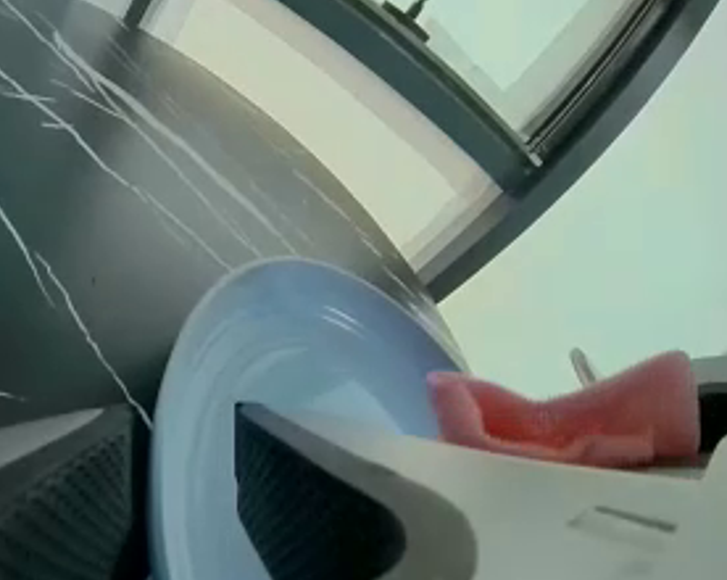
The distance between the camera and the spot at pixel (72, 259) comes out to fourteen centimetres.
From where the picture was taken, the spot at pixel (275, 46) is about seventy-one centimetres away.
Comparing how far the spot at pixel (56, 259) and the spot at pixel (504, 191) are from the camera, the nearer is the spot at pixel (56, 259).
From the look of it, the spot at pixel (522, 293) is one hundred sixteen centimetres from the camera.
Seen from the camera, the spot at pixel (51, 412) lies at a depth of ten centimetres.
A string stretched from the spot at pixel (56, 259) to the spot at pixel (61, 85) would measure seventeen centimetres.
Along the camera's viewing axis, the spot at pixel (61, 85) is twenty centimetres out.
